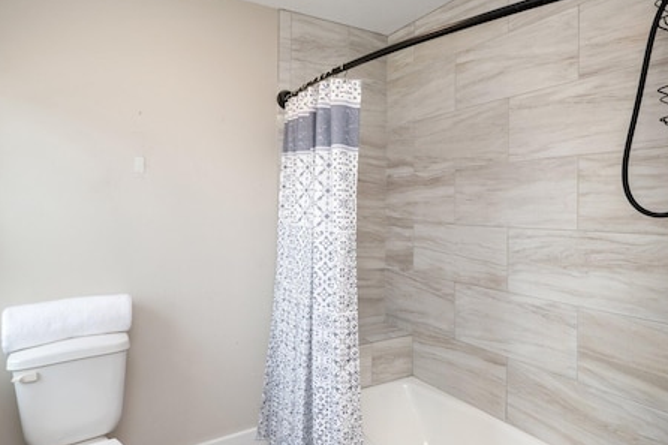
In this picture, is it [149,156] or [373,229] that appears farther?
[373,229]

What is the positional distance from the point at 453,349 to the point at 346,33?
1956 mm

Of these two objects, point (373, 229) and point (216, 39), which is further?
point (373, 229)

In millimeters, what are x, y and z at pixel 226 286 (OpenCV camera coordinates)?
(-590, 343, 1979)

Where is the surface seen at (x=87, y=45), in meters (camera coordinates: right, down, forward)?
(-1.13, -0.81, 1.54)

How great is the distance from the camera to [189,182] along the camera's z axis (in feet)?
6.03

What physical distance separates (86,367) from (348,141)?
142 cm

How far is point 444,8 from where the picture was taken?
208cm

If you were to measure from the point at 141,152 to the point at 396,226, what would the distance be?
154 cm

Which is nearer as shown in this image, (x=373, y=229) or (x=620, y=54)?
(x=620, y=54)

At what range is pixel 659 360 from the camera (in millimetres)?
1419

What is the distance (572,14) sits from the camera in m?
1.57

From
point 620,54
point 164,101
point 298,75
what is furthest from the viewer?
point 298,75

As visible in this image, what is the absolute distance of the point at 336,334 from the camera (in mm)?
1510

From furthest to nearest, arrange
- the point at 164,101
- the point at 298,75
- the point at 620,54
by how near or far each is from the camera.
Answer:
the point at 298,75, the point at 164,101, the point at 620,54

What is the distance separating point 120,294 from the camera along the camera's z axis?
166 cm

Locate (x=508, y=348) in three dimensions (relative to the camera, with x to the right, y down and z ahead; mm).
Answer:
(793, 575, 1852)

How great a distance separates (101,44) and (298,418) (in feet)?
6.33

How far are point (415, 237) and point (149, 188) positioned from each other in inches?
59.6

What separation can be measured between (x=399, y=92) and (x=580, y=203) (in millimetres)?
1231

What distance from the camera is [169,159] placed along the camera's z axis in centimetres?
177

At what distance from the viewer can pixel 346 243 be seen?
1504 millimetres

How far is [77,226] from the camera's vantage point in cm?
157
